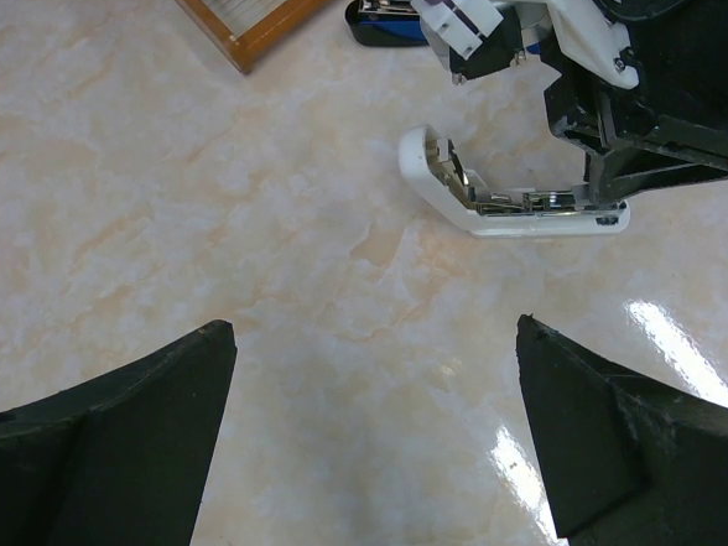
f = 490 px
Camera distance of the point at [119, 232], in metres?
0.381 metres.
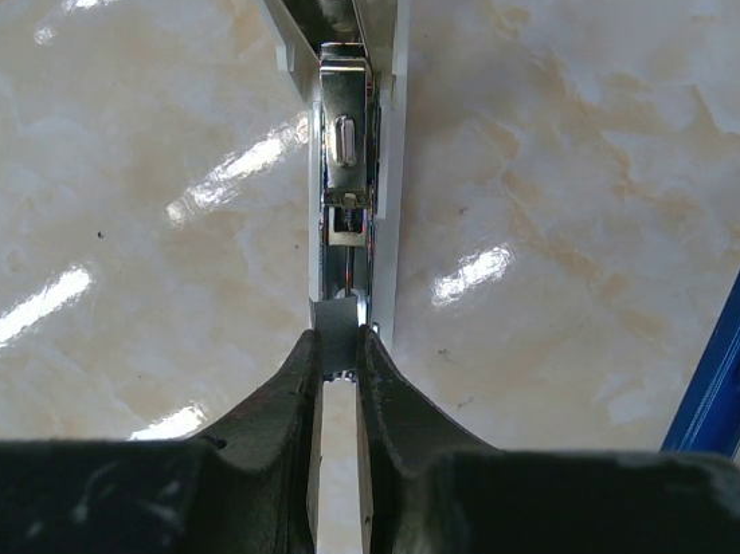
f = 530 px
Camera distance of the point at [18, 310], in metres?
0.201 metres.
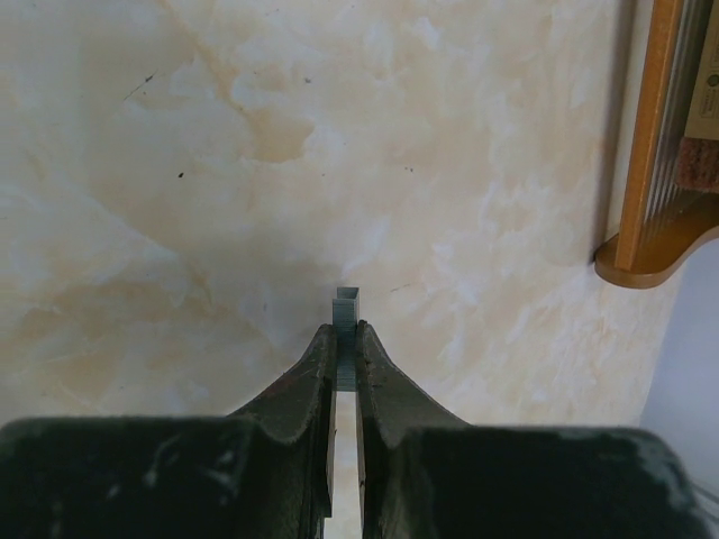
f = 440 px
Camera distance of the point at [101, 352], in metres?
0.117 metres.
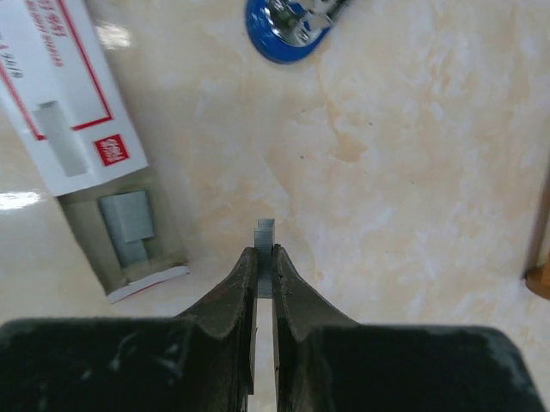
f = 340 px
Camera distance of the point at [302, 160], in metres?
0.178 metres.
